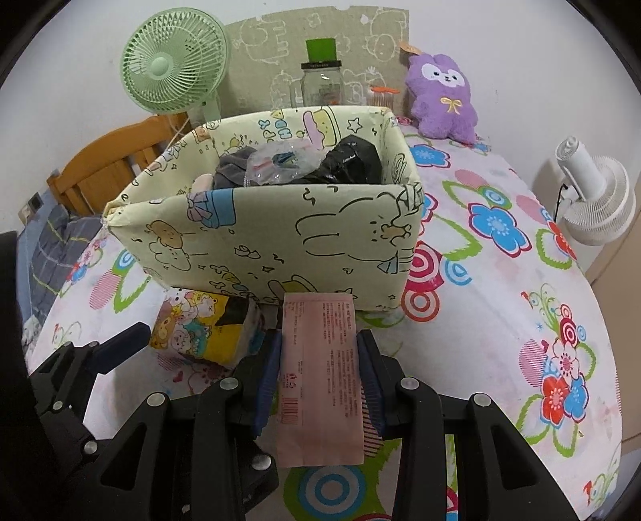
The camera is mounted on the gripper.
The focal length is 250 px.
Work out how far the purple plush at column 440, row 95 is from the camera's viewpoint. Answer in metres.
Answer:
Approximately 0.317 m.
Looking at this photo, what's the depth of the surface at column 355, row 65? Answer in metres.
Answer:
Approximately 0.390 m.
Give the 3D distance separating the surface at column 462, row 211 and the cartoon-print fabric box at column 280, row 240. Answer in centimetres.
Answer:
Approximately 21.2 cm.
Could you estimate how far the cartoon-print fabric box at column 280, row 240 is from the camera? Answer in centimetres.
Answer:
Approximately 11.6 cm.
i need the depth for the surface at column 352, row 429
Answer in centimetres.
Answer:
Approximately 9.3 cm.
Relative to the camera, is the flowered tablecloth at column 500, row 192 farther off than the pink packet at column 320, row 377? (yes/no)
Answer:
Yes.
